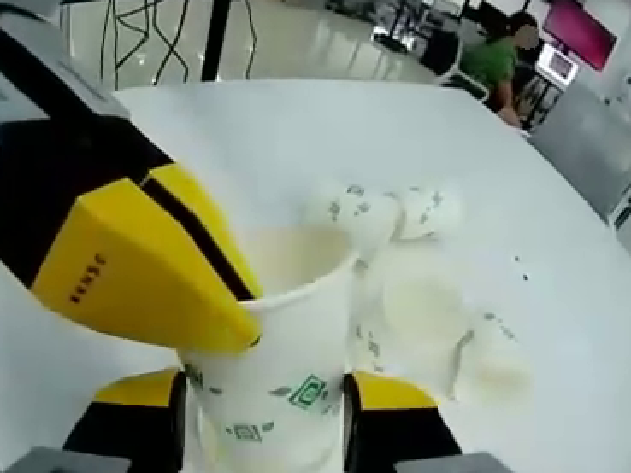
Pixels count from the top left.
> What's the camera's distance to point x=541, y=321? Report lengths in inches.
Estimated at 16.0in.
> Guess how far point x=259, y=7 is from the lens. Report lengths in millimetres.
3336mm or so.
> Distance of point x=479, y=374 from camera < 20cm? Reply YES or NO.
NO
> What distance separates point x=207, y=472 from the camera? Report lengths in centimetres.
Point x=207, y=472 sits about 19.3cm away.
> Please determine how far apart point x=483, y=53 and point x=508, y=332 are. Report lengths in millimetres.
Roughly 2043mm.
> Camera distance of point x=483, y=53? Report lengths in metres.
I'd estimate 1.756m.
